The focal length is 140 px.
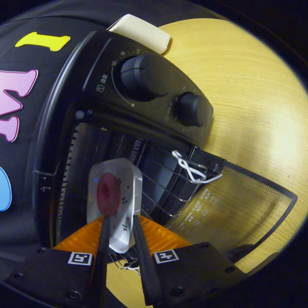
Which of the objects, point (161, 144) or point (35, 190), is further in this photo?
point (161, 144)

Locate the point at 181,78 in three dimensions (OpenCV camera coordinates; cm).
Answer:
(3.0, -7.9, 11.0)

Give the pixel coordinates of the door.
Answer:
[237,205]

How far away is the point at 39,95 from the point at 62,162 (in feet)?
1.96

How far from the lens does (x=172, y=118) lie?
118 mm

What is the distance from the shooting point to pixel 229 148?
0.18 meters

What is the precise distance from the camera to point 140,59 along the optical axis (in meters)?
0.07

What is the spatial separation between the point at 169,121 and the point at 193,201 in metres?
0.14

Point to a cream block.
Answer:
[143,32]

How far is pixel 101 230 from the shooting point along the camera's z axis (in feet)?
0.31

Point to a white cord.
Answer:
(192, 173)

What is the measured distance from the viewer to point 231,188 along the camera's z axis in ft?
0.53

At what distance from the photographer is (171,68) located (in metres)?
0.09

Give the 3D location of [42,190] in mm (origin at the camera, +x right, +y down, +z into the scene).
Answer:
(-67, 26, 63)

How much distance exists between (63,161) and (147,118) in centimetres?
6.7

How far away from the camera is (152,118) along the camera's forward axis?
0.10 meters

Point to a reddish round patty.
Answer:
(108, 193)

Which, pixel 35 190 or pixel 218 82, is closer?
pixel 35 190

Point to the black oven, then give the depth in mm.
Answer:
(117, 128), 91 mm

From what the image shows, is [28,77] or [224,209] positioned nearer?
[224,209]

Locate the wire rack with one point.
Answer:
[164,192]

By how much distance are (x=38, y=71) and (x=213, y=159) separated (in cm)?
72.1

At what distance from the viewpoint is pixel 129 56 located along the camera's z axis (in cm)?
7.2
